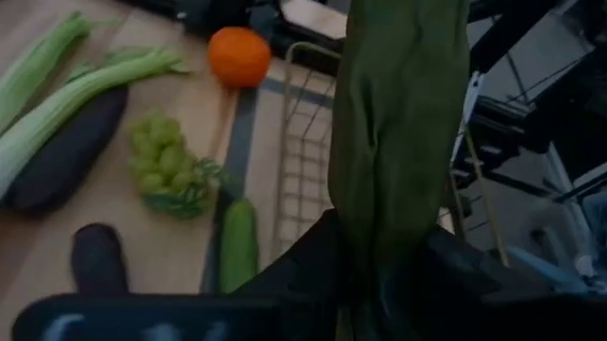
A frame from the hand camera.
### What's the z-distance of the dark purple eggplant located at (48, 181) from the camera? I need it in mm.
~279 millimeters.

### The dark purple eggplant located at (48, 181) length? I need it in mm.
~155 millimeters.

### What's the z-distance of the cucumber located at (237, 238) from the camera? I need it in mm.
~315 millimeters.

